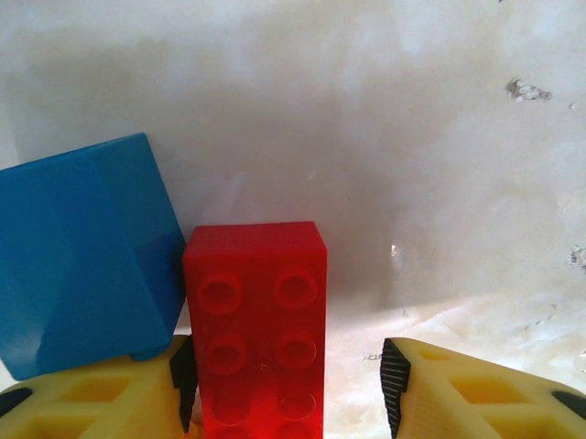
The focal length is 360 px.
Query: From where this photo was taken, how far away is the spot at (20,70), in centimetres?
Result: 8.0cm
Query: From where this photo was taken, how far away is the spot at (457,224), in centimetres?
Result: 10.0cm
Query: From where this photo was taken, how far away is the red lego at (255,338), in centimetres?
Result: 8.3cm
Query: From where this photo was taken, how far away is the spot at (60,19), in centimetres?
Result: 7.7cm
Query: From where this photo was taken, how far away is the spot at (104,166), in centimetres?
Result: 6.0cm
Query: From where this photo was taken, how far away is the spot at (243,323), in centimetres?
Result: 8.1cm
